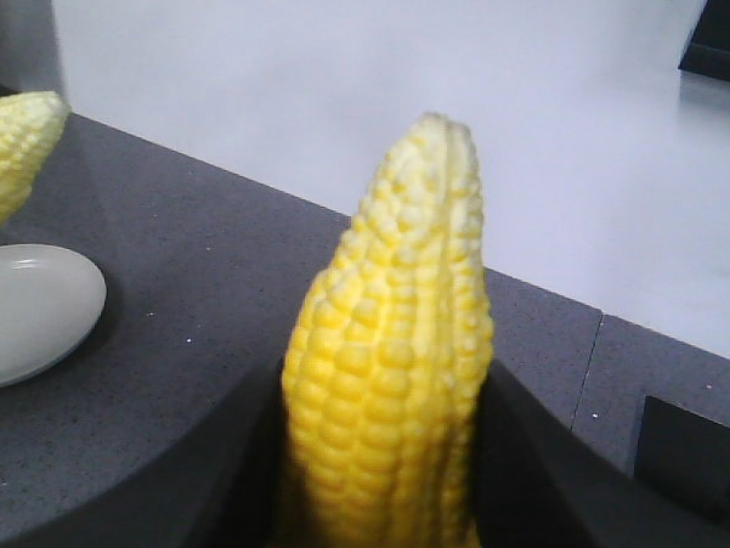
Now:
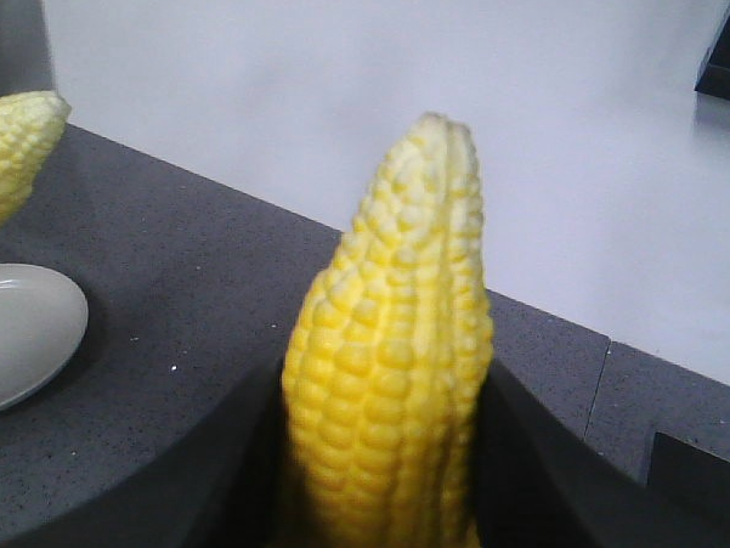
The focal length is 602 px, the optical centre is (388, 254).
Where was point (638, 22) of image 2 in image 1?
[626, 6]
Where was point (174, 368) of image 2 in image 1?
[189, 341]
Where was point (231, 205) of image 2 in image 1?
[237, 191]
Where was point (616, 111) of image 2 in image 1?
[606, 91]
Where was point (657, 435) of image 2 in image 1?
[648, 398]
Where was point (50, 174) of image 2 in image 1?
[61, 162]
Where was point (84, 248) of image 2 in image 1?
[97, 231]
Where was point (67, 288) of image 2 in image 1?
[84, 266]
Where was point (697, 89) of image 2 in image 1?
[681, 67]
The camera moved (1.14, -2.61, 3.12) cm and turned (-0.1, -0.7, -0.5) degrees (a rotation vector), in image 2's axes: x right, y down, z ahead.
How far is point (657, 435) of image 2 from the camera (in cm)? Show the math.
Same point in image 1: (648, 398)
Lens distortion: small
With the camera's turn undone = (648, 398) rotated by (0.1, 0.7, 0.5) degrees = (655, 400)
Shift in y = 400 - 435 = -35 px
Pixels from centre = 400 - 254 = 146 px
Depth = (focal length * move down - pixels from centre * move ahead) / shift = (602 * (-2.61) - 146 * 3.12) / (-35) = (-1571.22 - 455.52) / (-35) = -2026.74 / (-35) = 57.9 cm
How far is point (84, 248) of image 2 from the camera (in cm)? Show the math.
Same point in image 1: (97, 231)
Lens distortion: small
With the camera's turn undone = (97, 231) rotated by (0.1, 0.7, 0.5) degrees = (106, 228)
Shift in x = 106 - 84 = 22 px
Pixels from centre = 106 - 388 = -282 px
Depth = (focal length * move right - pixels from centre * move ahead) / shift = (602 * 1.14 - (-282) * 3.12) / 22 = (686.28 - (-879.84)) / 22 = 1566.12 / 22 = 71.2 cm
